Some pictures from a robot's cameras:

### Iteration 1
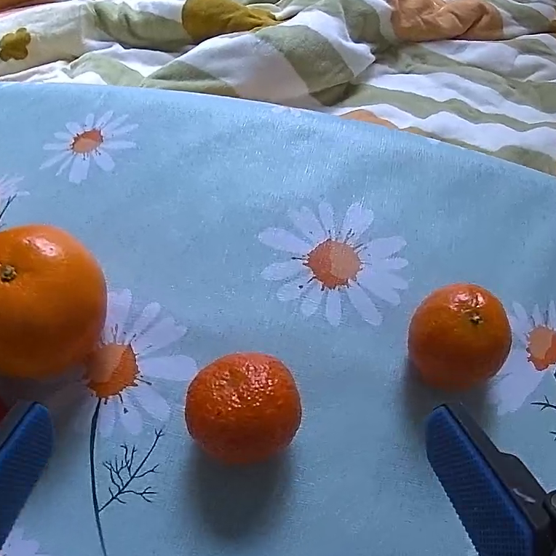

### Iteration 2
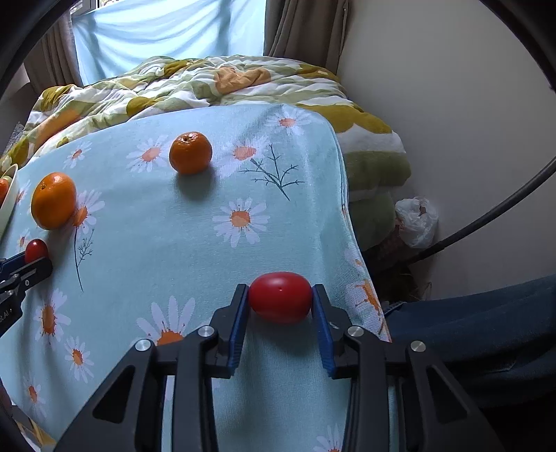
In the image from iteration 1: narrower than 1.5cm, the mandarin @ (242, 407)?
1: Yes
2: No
2
